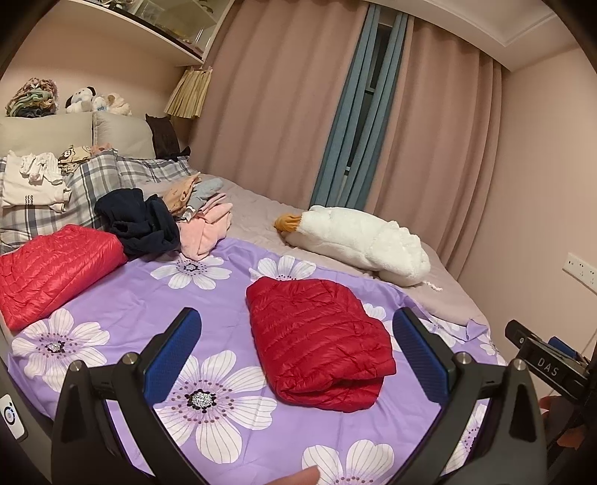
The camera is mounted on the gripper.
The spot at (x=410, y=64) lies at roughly 100 cm from the camera.
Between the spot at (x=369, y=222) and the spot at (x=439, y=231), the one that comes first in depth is the spot at (x=369, y=222).
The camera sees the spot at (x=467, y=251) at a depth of 127 cm.
